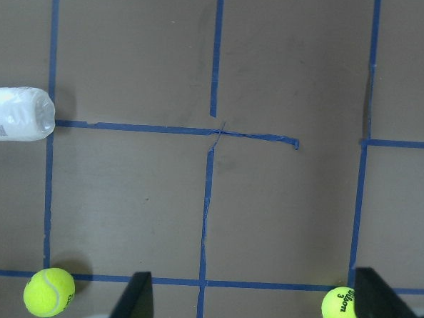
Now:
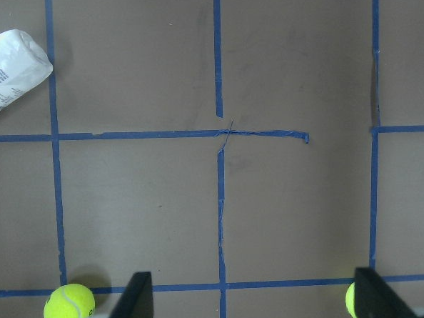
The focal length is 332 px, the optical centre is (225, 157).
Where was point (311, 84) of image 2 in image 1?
[305, 92]
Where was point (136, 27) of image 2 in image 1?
[139, 22]
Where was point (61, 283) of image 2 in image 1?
[43, 266]
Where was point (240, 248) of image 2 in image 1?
[223, 247]
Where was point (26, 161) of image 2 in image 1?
[19, 143]
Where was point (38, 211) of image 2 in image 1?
[28, 193]
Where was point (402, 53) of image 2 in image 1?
[398, 69]
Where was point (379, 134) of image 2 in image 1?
[368, 147]
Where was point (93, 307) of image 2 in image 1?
[72, 293]
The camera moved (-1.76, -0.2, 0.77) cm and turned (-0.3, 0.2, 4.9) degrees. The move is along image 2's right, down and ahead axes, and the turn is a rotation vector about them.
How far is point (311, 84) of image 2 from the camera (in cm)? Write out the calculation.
In image 1: (305, 92)
Lens distortion: small
Corrected for the turn = (305, 92) rotated by (0.3, -0.2, -4.9) degrees = (298, 84)
Disparity in x = 298 - 311 = -13 px
Pixels from centre = 298 - 225 = 73 px
Depth = (focal length * move right - pixels from centre * move ahead) / disparity = (332 * (-1.76) - 73 * 0.77) / (-13) = (-584.32 - 56.21) / (-13) = -640.53 / (-13) = 49.3 cm
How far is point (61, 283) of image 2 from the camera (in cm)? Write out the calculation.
In image 1: (43, 266)
Lens distortion: small
Corrected for the turn = (43, 266) rotated by (0.3, -0.2, -4.9) degrees = (52, 279)
Disparity in x = 52 - 61 = -9 px, too small to triangulate
Depth by eye ~ 50.4 cm
